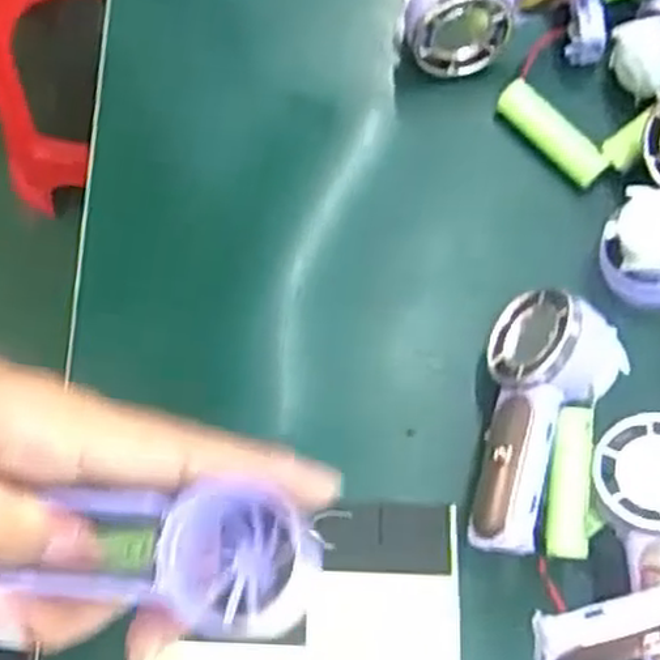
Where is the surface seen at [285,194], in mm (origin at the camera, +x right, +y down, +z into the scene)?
(-18, -55, 368)

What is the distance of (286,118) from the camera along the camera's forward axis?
1.243 ft

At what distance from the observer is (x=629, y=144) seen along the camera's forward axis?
36.5 cm

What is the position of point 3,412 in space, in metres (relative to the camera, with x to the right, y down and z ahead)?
(-0.090, 0.023, 0.243)

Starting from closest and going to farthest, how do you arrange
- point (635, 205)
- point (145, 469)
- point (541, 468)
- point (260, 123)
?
point (145, 469) < point (541, 468) < point (635, 205) < point (260, 123)

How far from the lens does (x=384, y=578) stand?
32.2 centimetres

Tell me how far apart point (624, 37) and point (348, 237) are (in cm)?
13.1

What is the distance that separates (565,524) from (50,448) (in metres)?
0.170

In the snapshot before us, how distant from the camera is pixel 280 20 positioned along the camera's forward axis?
392 mm

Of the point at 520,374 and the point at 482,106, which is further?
the point at 482,106

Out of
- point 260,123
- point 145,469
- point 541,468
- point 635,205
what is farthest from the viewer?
point 260,123

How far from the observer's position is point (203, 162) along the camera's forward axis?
0.378 m

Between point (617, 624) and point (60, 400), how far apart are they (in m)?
0.168

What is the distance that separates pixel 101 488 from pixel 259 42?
22.2 cm

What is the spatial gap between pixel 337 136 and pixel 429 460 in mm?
137

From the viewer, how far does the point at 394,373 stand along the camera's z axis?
34.7 centimetres

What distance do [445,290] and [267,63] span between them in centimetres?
12.4

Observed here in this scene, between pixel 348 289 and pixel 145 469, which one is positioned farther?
pixel 348 289

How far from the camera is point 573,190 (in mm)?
379

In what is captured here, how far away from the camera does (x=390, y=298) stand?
35.6cm

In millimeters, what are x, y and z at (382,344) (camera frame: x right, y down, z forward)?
(20, 6, 350)

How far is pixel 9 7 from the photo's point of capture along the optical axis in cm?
87.9

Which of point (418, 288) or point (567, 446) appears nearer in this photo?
point (567, 446)
